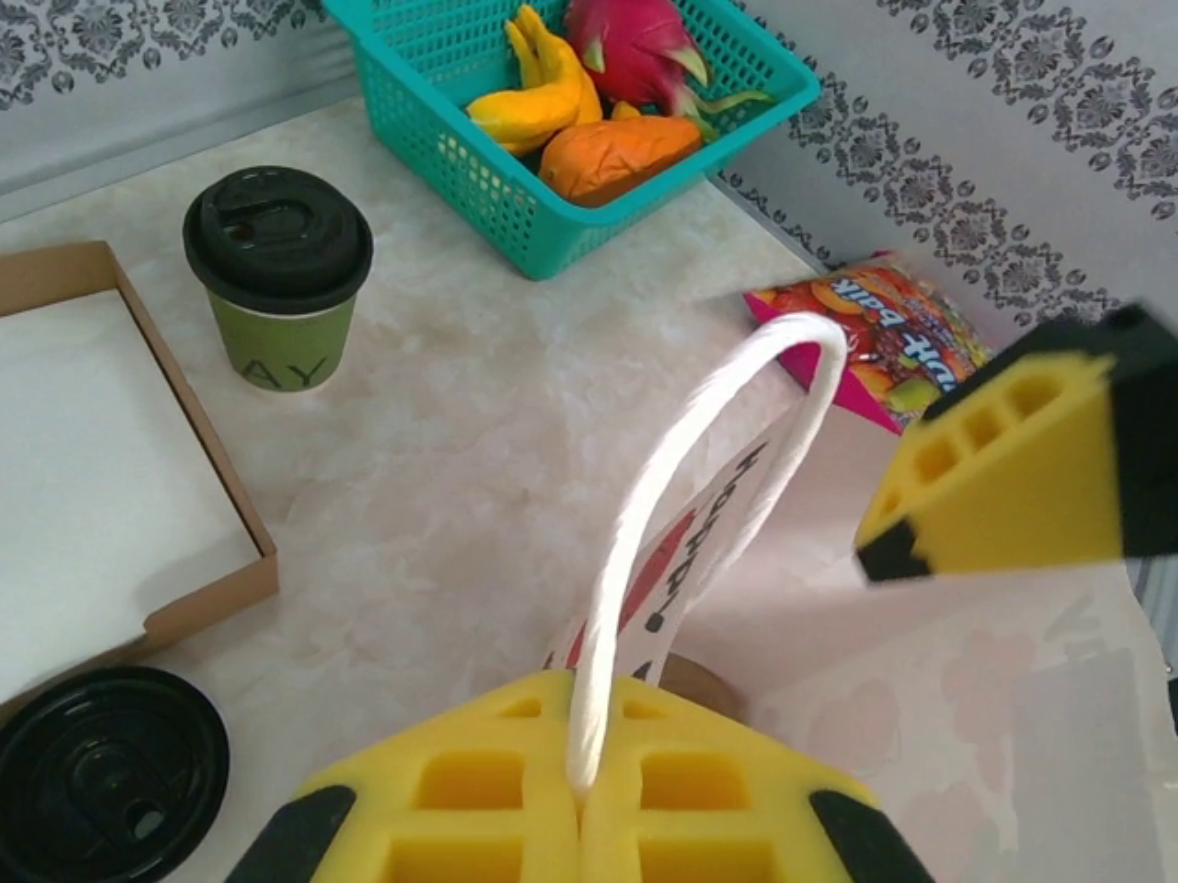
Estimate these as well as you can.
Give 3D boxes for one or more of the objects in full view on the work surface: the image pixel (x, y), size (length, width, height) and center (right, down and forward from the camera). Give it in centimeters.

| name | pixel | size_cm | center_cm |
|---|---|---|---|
| green paper coffee cup | [282, 258] | [8.4, 7.2, 12.5] | [-16.8, -7.4, 39.5] |

